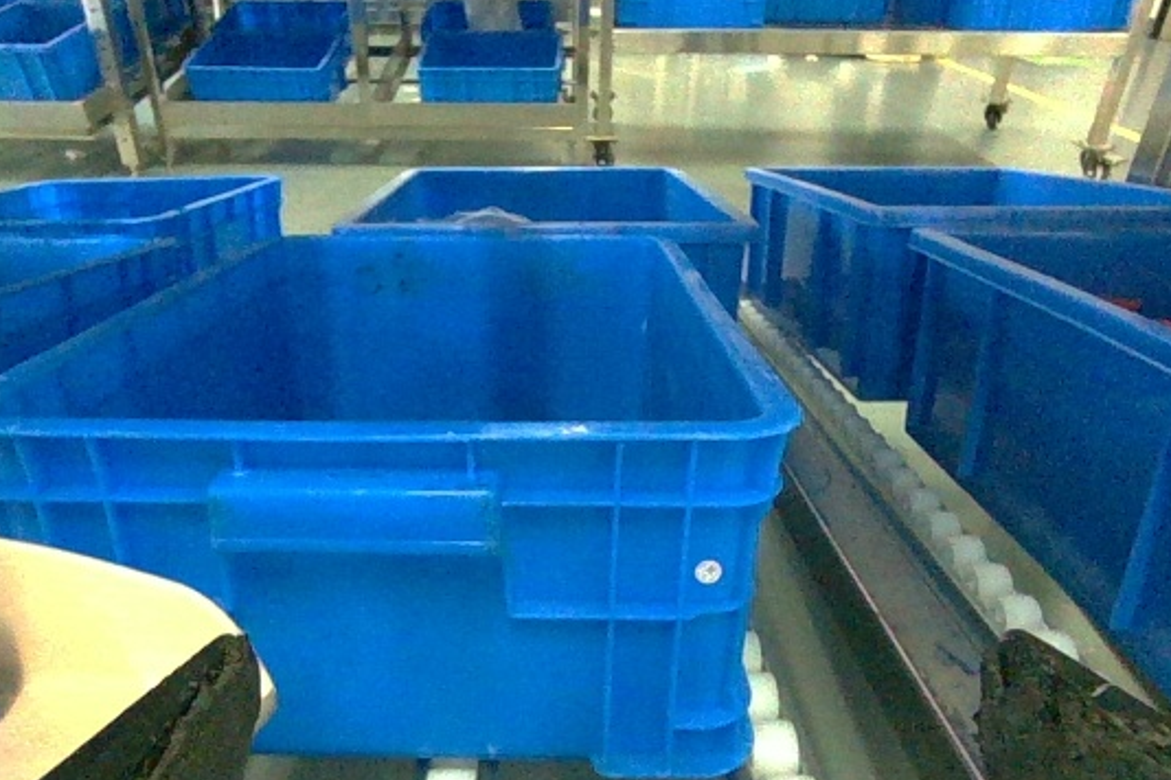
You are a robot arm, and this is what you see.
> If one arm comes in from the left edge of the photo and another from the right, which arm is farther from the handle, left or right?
right
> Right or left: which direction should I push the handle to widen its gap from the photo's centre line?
left
